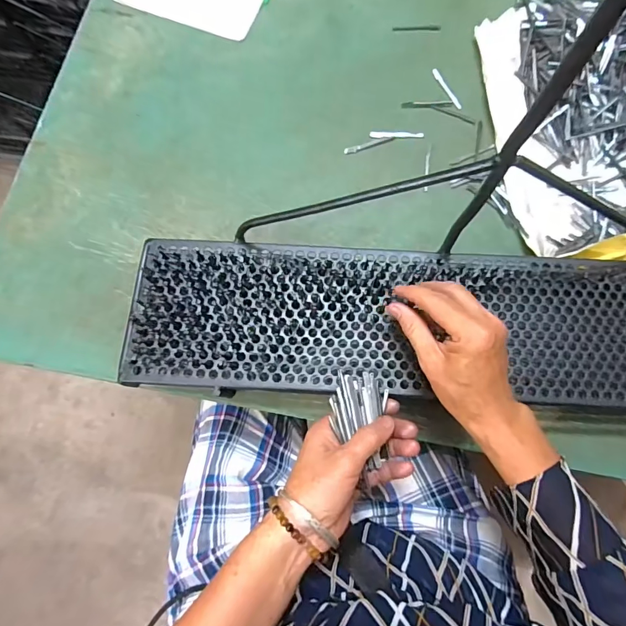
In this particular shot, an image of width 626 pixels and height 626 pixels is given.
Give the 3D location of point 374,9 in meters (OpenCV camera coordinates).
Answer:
(0.088, -0.429, 0.559)

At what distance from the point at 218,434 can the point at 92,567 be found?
0.78 m

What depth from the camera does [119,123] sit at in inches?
21.05

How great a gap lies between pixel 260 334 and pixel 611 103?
514mm

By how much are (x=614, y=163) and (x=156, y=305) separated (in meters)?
0.55

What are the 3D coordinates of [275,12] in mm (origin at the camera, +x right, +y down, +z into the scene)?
(-52, -426, 570)

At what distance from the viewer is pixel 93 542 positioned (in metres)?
1.00

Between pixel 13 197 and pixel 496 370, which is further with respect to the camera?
pixel 13 197

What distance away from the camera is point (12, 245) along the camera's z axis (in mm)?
511

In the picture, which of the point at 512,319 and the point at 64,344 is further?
the point at 64,344

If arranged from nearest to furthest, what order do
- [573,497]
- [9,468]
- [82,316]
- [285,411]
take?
[573,497] < [285,411] < [82,316] < [9,468]

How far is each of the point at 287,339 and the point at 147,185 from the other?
28.2 cm

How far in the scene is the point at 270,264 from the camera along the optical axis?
408mm

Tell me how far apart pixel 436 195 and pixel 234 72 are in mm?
317

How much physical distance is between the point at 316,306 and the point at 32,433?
40.07 inches

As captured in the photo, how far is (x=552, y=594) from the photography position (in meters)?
0.29

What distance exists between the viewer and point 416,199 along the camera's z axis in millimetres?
488

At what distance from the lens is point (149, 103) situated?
0.54m

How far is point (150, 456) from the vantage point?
103.7cm

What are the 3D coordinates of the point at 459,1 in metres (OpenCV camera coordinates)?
(0.208, -0.442, 0.554)

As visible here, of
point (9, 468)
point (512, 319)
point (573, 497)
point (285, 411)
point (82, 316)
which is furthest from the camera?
point (9, 468)

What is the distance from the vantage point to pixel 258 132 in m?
0.52

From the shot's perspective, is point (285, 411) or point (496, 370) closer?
point (496, 370)
